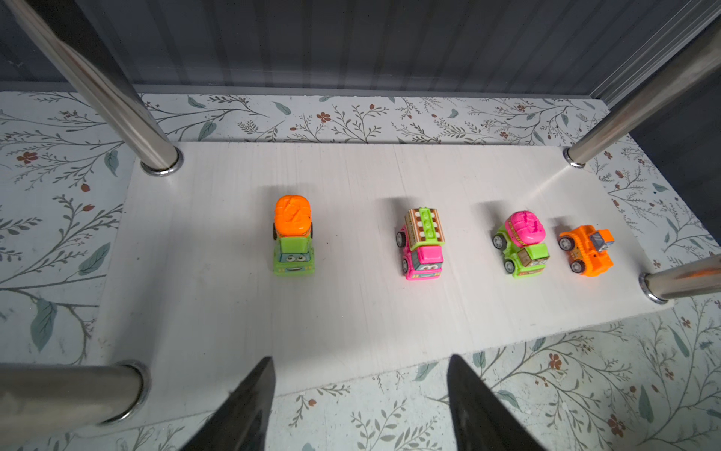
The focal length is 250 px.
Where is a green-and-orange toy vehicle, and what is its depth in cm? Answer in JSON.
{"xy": [294, 257], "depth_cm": 17.6}
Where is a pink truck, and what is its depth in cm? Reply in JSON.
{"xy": [421, 241], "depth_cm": 19.2}
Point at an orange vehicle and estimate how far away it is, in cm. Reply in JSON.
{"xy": [587, 243], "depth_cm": 24.0}
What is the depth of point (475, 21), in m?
0.38
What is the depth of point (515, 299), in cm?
22.5
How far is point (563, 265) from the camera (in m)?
0.25
